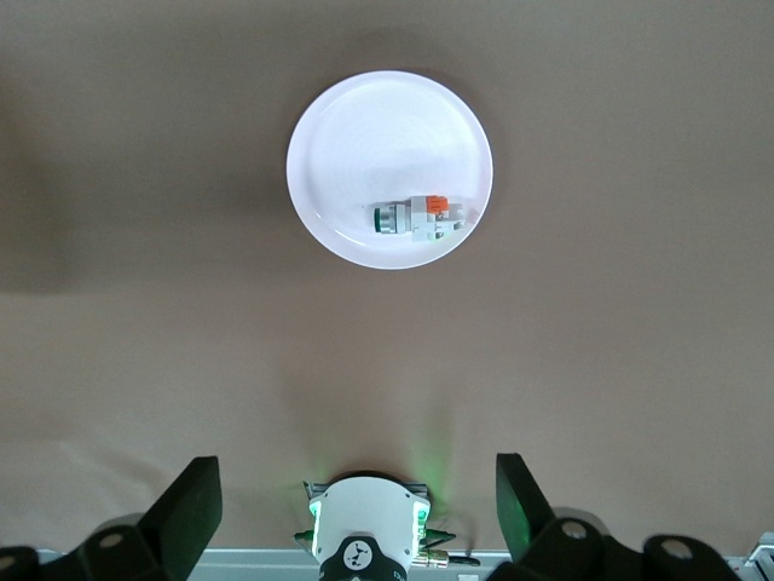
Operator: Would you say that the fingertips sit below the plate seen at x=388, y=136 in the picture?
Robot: yes
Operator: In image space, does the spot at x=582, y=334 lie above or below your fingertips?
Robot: above
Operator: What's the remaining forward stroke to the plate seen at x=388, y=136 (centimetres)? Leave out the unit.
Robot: 26.8
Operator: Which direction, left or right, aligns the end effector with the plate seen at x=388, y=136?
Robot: right
